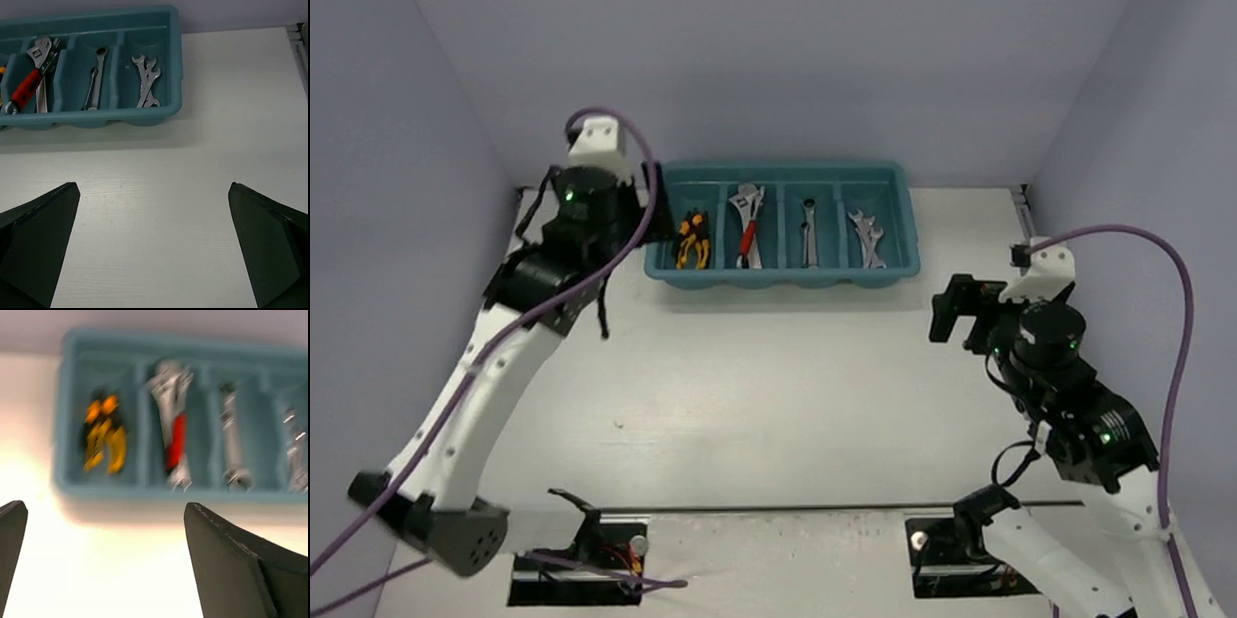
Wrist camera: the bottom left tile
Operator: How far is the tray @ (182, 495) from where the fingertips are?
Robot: 12.0 inches
